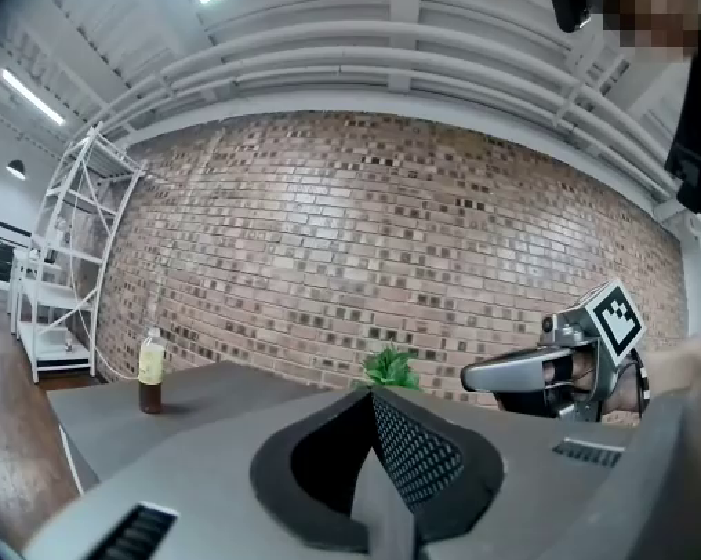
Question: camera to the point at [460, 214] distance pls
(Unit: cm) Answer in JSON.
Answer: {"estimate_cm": 94.0}

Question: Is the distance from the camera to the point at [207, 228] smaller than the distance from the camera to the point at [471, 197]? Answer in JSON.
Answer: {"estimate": false}

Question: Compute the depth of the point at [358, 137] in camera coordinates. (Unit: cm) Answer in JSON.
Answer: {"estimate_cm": 110.0}

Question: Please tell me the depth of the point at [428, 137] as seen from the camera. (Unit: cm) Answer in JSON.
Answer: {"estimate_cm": 104.9}

